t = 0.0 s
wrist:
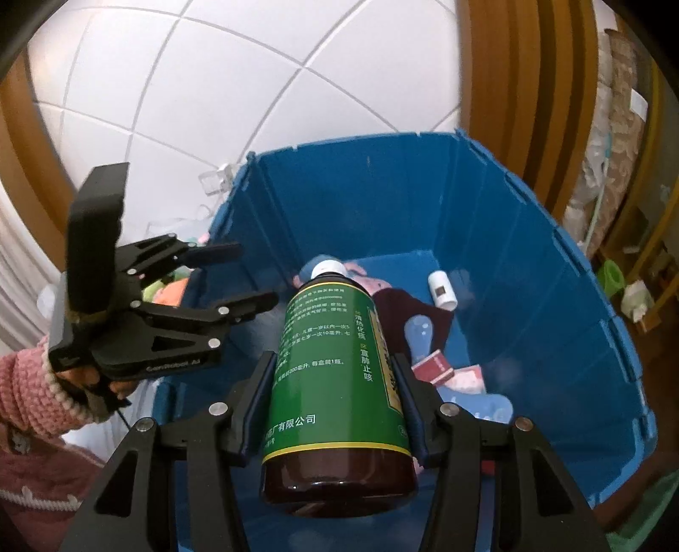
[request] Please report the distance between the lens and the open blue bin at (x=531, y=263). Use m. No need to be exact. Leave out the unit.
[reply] 0.25
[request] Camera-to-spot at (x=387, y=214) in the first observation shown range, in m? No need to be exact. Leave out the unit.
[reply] 0.52
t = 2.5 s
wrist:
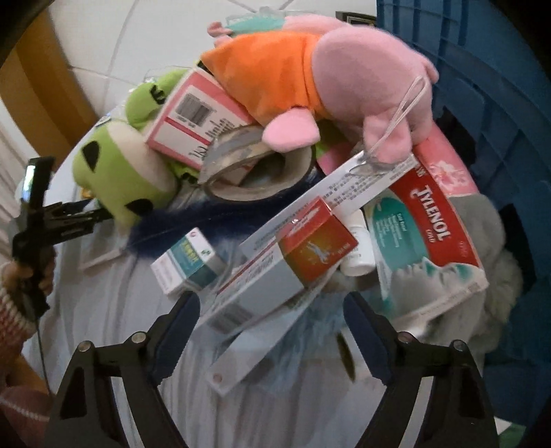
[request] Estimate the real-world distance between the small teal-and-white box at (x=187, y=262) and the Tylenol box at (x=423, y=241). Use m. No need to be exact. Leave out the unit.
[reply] 0.17
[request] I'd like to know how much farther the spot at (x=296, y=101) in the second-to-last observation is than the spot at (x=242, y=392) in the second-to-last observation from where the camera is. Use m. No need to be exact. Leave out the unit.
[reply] 0.50
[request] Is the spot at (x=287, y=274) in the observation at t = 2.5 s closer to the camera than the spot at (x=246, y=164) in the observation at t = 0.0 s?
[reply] Yes
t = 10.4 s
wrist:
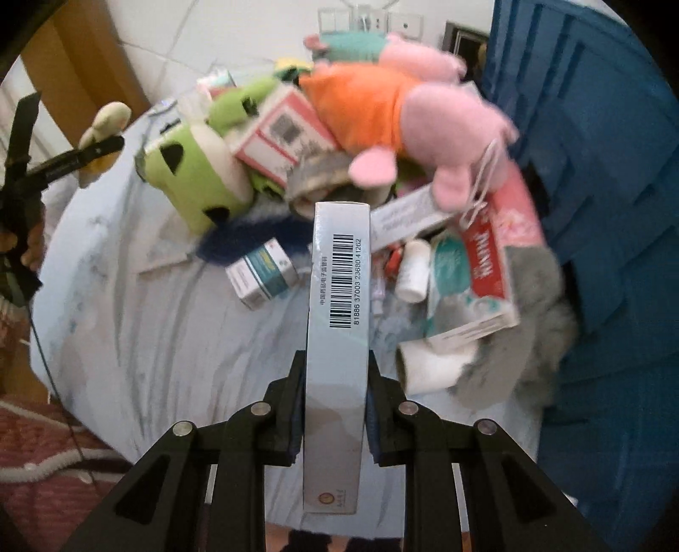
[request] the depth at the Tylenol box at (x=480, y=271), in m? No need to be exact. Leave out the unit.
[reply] 0.16
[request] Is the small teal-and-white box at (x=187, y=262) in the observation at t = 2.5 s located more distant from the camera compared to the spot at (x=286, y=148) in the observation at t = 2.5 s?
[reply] Yes
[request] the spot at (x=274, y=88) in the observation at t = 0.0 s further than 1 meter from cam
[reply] No
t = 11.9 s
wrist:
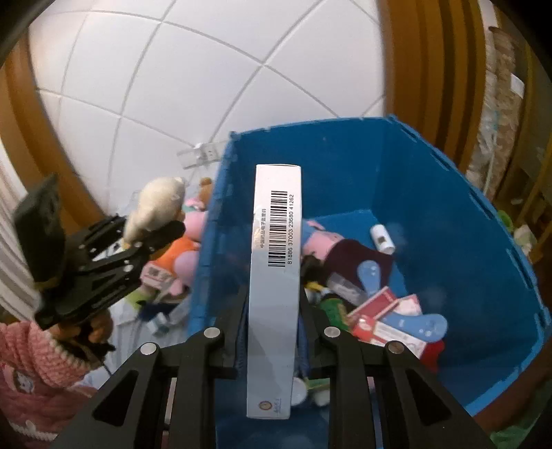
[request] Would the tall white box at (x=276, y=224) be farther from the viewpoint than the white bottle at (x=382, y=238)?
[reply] No
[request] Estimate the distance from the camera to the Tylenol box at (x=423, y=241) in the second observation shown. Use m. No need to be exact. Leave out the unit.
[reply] 0.10
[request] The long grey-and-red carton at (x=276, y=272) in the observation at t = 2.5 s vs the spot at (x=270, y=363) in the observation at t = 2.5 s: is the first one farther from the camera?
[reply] No
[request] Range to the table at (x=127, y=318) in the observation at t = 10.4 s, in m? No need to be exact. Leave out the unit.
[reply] 0.25
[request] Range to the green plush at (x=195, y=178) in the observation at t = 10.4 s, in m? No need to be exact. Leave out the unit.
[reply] 0.21
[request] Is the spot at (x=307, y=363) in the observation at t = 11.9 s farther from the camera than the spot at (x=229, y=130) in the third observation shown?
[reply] No
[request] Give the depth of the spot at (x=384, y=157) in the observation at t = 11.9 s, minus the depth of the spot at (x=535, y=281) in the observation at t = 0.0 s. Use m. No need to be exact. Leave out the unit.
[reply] 0.22
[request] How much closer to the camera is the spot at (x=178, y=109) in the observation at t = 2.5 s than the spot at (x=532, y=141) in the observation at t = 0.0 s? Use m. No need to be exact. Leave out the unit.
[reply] 0.37
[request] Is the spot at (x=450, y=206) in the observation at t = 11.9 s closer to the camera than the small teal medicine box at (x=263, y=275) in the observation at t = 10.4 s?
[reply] No
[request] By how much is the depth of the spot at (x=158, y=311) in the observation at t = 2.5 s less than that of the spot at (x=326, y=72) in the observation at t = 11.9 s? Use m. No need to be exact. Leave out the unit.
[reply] 0.39
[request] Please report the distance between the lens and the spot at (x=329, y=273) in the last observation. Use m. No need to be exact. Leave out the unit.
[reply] 0.44
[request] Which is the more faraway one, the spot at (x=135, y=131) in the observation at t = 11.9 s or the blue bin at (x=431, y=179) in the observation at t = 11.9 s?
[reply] spot at (x=135, y=131) in the observation at t = 11.9 s
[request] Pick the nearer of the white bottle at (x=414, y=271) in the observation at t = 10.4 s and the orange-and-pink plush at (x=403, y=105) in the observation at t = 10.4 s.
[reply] orange-and-pink plush
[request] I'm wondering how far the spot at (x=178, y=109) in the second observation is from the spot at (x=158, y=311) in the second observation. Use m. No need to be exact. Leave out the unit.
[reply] 0.19
